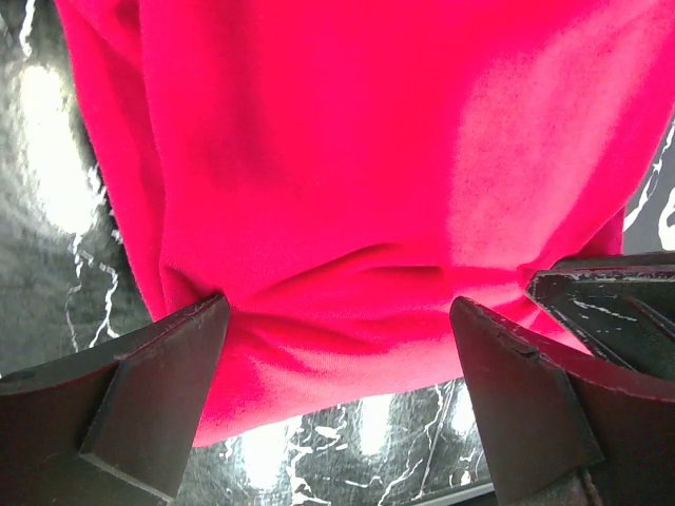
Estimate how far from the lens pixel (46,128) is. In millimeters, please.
113 mm
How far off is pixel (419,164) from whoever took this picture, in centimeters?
13.8 cm
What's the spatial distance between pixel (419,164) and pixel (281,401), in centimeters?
10.1 cm
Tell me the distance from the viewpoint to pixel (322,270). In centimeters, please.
14.2 cm
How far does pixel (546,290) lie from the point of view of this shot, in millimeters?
167 mm
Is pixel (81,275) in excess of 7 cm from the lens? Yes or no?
Yes
